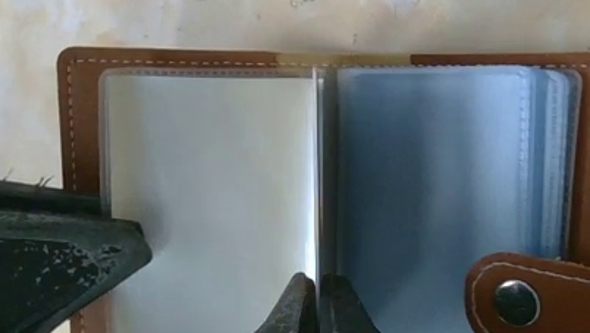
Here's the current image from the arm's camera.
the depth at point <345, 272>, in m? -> Approximately 0.158 m
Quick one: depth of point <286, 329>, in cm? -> Approximately 10.6 cm
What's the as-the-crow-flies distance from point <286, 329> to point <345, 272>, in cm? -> Approximately 5.4 cm
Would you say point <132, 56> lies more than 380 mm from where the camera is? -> Nope
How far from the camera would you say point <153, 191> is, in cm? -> Approximately 17.1 cm
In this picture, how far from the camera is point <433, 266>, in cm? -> Approximately 14.3 cm
